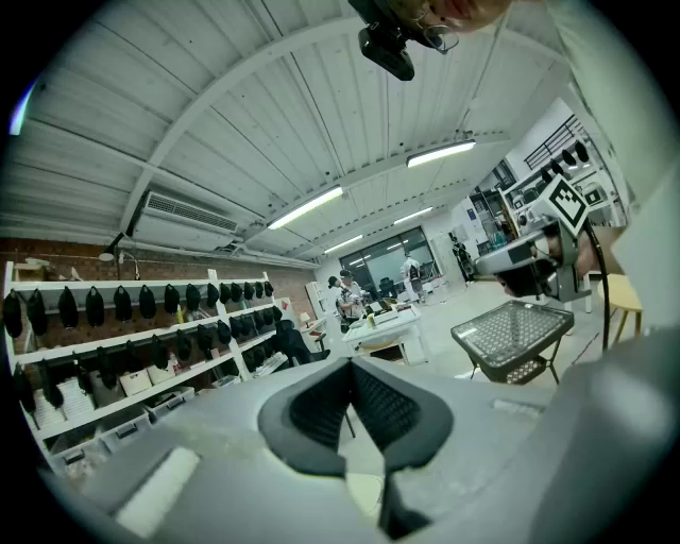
How far would I have to move to get from the spot at x=206, y=271 to the spot at x=469, y=219 in a straight line? [metres] Roughly is fine. Use a full sentence. The straight-line distance between the spot at x=206, y=271 and the spot at x=469, y=219 is 6.9 metres.
What distance is the spot at x=203, y=193 from the camera at? [metres] Roughly is fine. Use a full sentence. From the look of it, the spot at x=203, y=193 is 1.4 metres from the camera.
What distance separates the spot at x=469, y=219 from the camera? [metres] Roughly is fine. Use a full sentence. The spot at x=469, y=219 lies at roughly 4.4 metres from the camera.
Given the spot at x=479, y=307 and the spot at x=206, y=271, return the one farther from the camera. Use a full sentence. Between the spot at x=479, y=307 and the spot at x=206, y=271, the greater distance from the camera belongs to the spot at x=479, y=307.
How far are the spot at x=451, y=341 and the spot at x=339, y=258 from each other? [metres] Roughly is fine. Use a full sentence. The distance of the spot at x=451, y=341 from the spot at x=339, y=258 is about 3.8 metres.
How far does the camera sit from the spot at x=339, y=258? [metres] Roughly is fine. Use a full sentence. The spot at x=339, y=258 sits 5.0 metres from the camera.
I want to know how far the spot at x=438, y=341 is from the camera. [metres] Roughly is fine. Use a full sentence. The camera is separated from the spot at x=438, y=341 by 2.0 metres.
